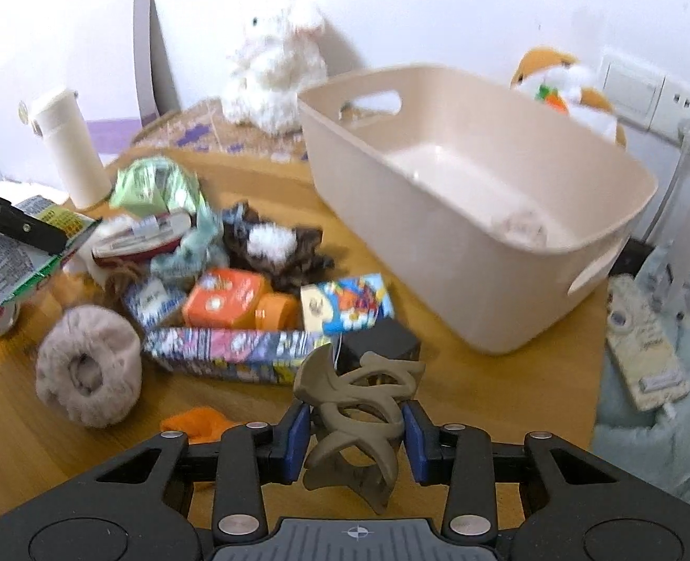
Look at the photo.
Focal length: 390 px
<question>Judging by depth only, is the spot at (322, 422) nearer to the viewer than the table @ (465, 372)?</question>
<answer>yes</answer>
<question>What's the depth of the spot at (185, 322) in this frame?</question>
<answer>~11.2 inches</answer>
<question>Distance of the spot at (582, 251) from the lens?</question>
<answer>~7.8 inches</answer>
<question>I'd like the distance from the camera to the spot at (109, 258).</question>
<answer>~12.3 inches</answer>
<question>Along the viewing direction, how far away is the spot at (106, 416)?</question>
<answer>~9.4 inches</answer>
